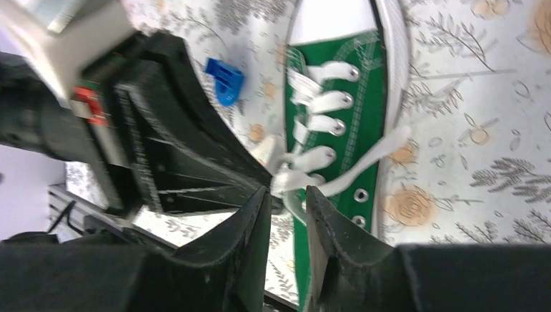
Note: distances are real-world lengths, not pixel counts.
The distance of pixel column 547, row 164 from pixel column 257, row 5 is about 25.4 cm.
The distance of pixel column 50, row 69 from pixel column 73, row 74 is about 1.0 cm.
The distance of pixel column 374, row 210 from pixel column 364, row 144 is about 4.9 cm.
The distance between the lens and pixel column 257, row 5 is 28.8 cm.
Along the camera's viewing axis, pixel column 374, row 210 is 20.7 cm out.
